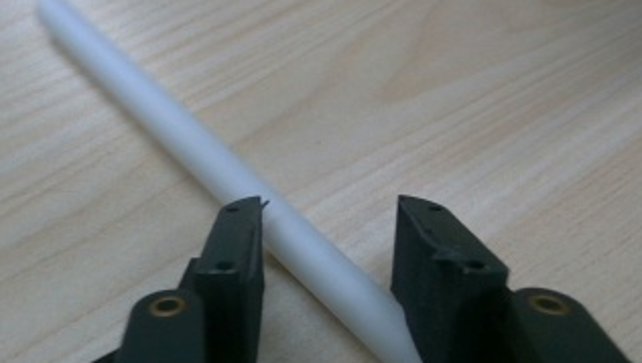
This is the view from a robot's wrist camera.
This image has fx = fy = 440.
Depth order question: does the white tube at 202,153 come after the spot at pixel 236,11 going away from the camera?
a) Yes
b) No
b
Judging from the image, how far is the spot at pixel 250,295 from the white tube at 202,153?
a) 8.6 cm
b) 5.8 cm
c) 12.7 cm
b
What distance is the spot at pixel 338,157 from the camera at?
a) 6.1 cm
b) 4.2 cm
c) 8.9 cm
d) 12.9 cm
d
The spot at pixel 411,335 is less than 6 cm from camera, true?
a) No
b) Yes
a
